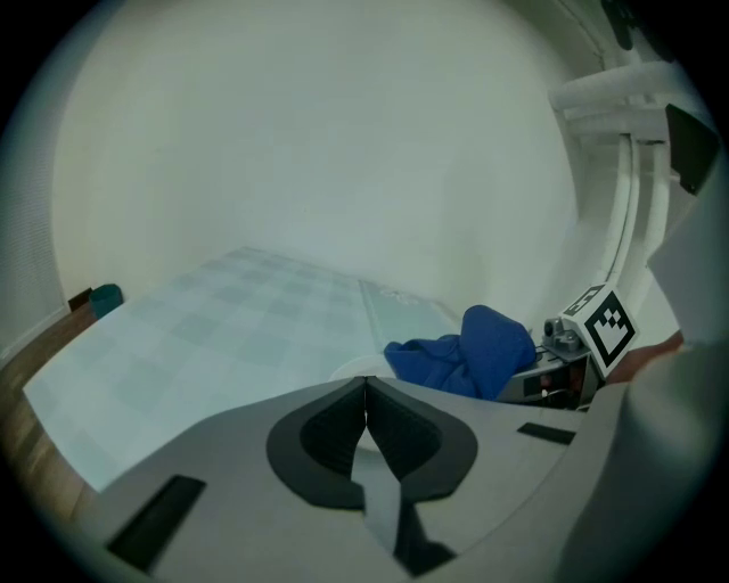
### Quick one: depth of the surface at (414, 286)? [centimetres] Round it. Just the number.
65

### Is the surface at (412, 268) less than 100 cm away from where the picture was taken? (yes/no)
Yes

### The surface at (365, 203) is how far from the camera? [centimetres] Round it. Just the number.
52

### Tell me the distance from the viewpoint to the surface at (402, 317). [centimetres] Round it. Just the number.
44

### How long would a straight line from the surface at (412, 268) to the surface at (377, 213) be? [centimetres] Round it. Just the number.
23

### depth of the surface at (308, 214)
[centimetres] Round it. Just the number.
51

